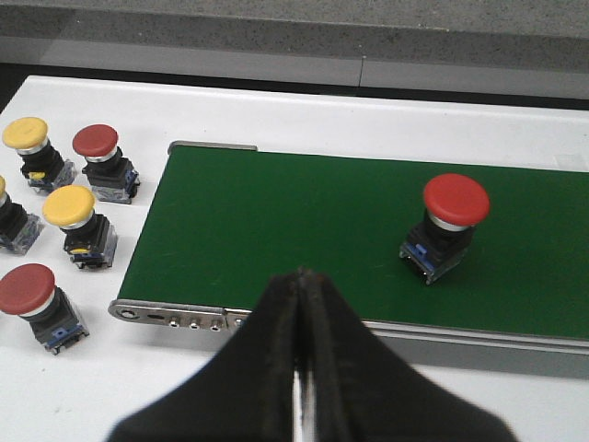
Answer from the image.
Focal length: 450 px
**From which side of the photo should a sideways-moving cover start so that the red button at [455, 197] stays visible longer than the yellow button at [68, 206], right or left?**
left

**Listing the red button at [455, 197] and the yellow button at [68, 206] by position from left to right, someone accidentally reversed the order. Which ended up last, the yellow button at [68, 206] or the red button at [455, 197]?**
the yellow button

